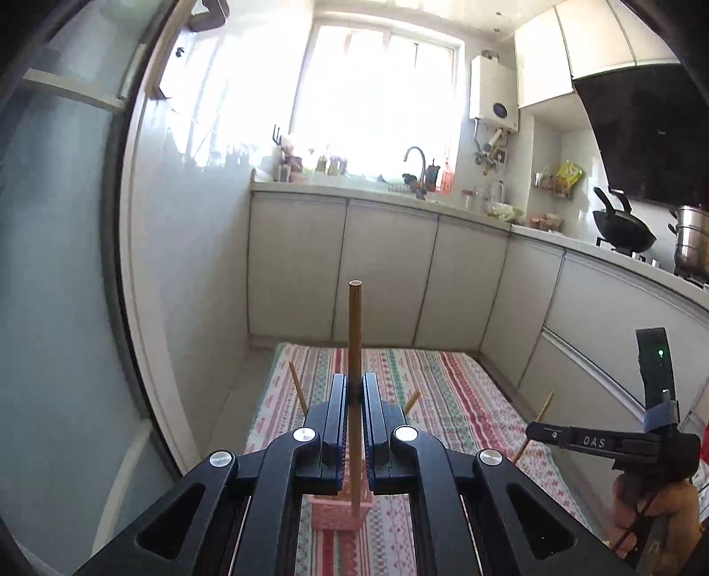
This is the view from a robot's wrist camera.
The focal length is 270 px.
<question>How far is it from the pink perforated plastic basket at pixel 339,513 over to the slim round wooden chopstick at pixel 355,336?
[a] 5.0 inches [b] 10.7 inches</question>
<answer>b</answer>
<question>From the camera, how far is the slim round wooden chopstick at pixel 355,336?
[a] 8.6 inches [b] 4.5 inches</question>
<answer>b</answer>
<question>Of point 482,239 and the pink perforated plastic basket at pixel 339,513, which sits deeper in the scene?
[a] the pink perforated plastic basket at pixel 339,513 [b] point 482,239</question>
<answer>b</answer>
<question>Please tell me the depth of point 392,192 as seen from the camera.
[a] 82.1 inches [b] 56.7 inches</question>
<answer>b</answer>
